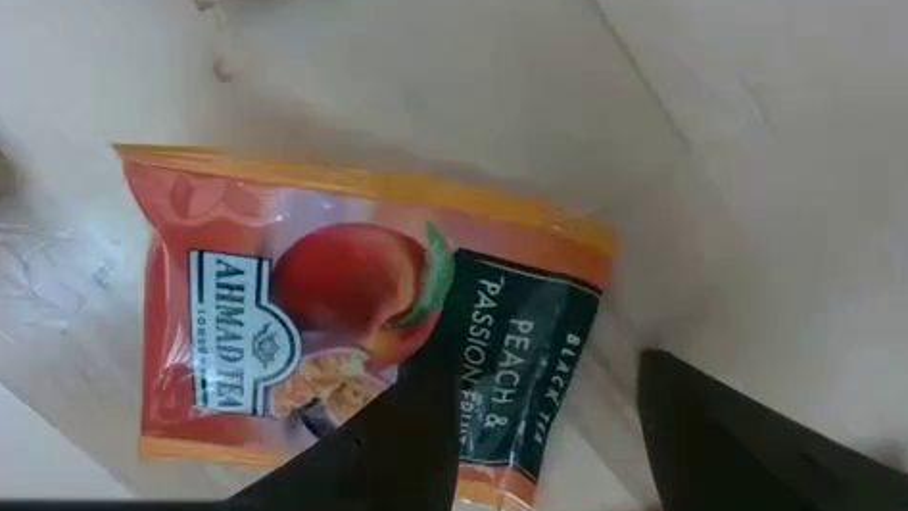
Query: teleop check: sideways distance from claw to the orange peach sachet at (x=354, y=346) in inches? Format: JSON Count right as positive.
Result: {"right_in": -1.3}
Query: Along the gripper's own up/down axis, how far is the orange peach sachet at (x=354, y=346) from the gripper's pointing line in inches? Format: JSON Use signs: + is down.
Result: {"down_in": -0.2}
